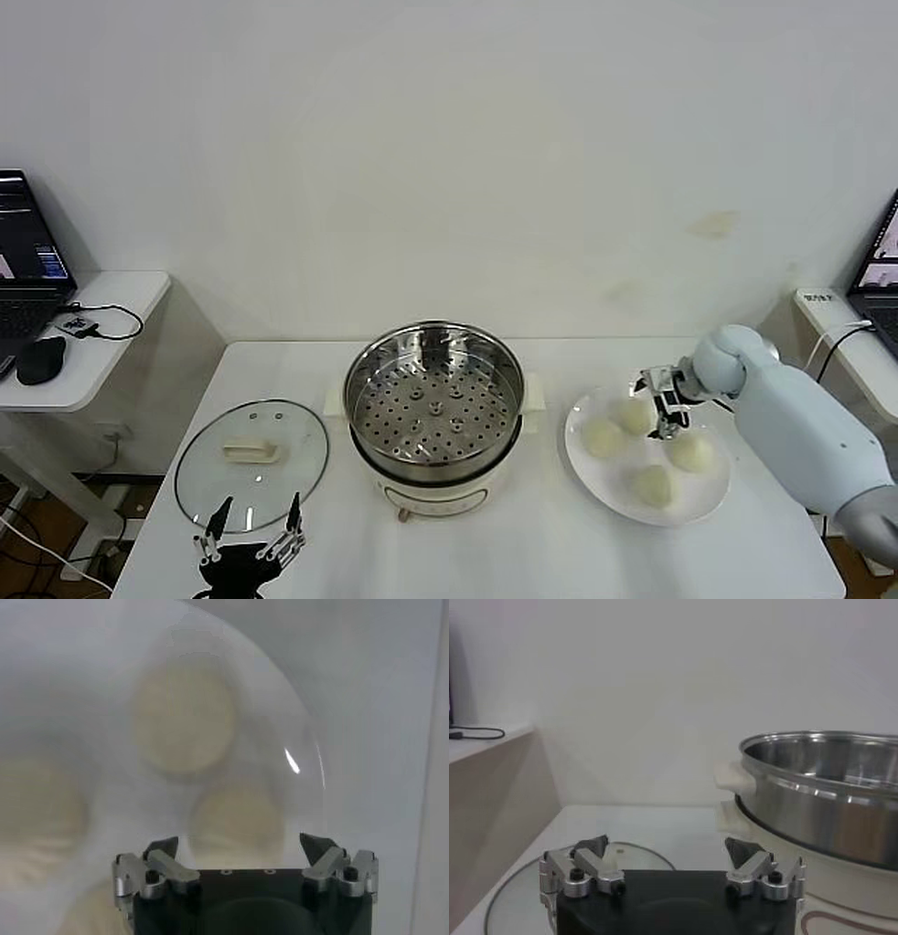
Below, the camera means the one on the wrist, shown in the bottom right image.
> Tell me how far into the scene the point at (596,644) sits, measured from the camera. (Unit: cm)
67.0 centimetres
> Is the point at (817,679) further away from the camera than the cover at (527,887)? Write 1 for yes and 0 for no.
1
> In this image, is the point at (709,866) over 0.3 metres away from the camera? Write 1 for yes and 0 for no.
1
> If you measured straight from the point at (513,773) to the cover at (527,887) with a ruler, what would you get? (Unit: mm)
389 millimetres
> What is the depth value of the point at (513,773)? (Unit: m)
0.748 metres
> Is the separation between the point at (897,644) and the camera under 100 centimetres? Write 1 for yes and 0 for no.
1
